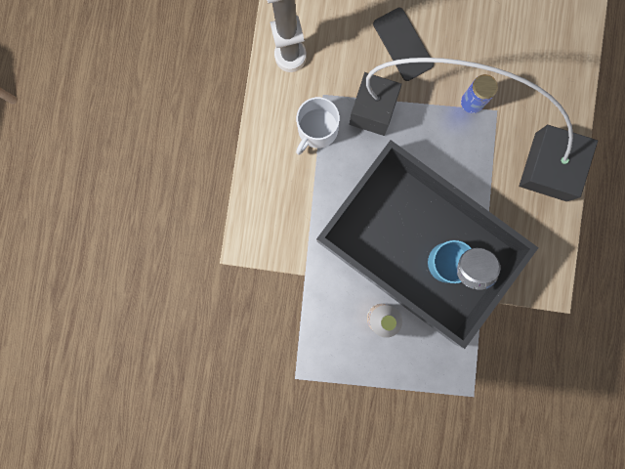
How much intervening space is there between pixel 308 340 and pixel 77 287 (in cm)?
110.5

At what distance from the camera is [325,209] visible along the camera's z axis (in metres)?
1.600

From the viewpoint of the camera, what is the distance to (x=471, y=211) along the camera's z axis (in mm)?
1523

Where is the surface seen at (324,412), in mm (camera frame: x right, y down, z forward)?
(40, 585, 2329)

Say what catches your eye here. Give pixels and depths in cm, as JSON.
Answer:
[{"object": "can", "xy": [479, 94], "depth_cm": 147.6}]

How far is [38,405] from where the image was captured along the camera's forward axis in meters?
2.345

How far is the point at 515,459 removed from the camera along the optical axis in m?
2.310

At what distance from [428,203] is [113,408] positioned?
4.413ft

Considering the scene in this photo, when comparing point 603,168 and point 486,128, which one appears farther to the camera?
point 603,168

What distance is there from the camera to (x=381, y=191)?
1598 mm

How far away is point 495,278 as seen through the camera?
144.5cm

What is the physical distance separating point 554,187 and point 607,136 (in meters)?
1.017

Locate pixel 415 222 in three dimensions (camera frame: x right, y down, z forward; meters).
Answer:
(0.231, -0.027, 1.592)

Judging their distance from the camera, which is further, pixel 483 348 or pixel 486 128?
pixel 483 348

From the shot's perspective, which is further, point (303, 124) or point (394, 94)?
point (303, 124)

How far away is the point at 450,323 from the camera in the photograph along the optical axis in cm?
157.6

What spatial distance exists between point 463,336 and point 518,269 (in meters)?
0.180

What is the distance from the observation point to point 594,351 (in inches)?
91.66
